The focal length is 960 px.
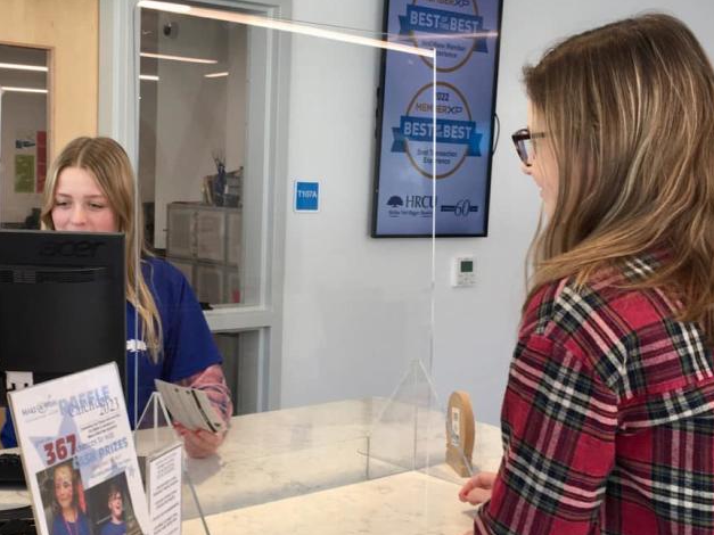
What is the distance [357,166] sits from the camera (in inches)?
84.9

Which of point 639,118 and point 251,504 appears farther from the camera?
point 251,504

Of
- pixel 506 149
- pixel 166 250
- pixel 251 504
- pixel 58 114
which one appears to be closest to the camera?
pixel 251 504

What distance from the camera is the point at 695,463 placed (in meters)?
1.02

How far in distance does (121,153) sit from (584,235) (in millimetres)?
1140

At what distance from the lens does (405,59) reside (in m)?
2.12

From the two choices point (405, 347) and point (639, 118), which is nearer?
point (639, 118)

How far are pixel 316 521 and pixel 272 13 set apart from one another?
88.4 inches

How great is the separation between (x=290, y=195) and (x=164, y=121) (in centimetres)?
38

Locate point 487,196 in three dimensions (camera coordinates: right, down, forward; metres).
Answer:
(0.55, -0.30, 4.09)

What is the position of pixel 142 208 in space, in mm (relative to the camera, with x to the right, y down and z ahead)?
(-445, -122, 1968)

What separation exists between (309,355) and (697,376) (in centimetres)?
102

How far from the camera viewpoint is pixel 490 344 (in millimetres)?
4263

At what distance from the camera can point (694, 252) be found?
1.08 meters

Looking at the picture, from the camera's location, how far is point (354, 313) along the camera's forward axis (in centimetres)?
204

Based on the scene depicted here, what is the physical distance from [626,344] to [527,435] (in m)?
0.15

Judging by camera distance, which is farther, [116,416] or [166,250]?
[166,250]

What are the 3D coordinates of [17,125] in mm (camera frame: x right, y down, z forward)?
(-1092, -457, 3025)

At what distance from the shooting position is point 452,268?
13.4 ft

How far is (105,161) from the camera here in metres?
1.94

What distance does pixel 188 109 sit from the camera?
2338 mm

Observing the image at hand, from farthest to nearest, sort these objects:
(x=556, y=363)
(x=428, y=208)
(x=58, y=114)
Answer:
1. (x=58, y=114)
2. (x=428, y=208)
3. (x=556, y=363)

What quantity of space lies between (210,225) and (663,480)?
4.41ft
